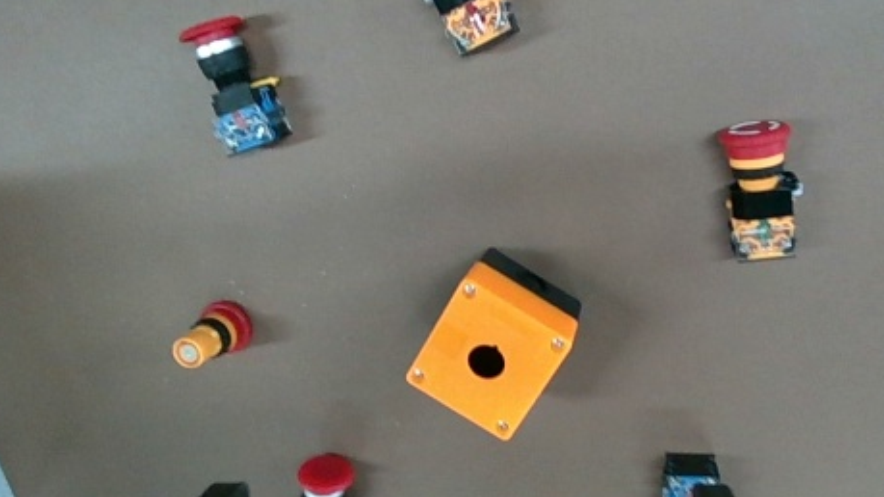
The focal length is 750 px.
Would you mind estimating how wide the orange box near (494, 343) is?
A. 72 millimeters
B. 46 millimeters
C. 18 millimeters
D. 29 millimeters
A
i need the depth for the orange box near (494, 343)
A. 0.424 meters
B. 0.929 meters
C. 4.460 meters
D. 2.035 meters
A
